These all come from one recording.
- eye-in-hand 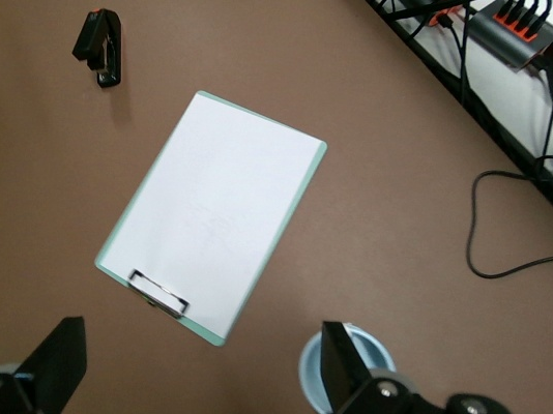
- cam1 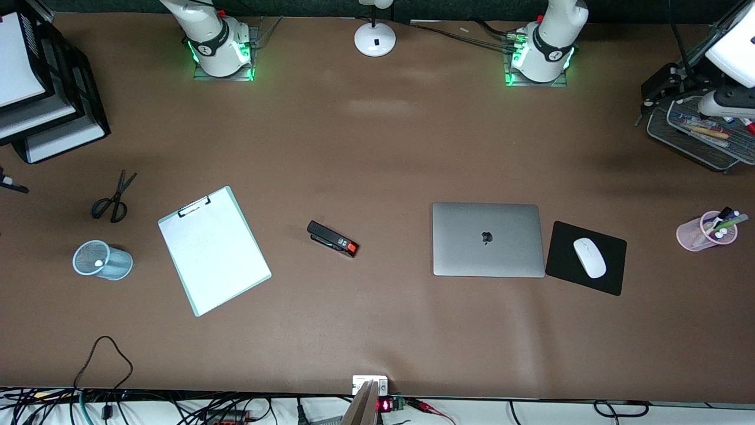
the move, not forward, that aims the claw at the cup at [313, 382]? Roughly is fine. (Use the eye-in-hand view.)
4 inches right, 7 inches down.

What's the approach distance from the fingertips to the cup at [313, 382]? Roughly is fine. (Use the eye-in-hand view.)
9 inches.

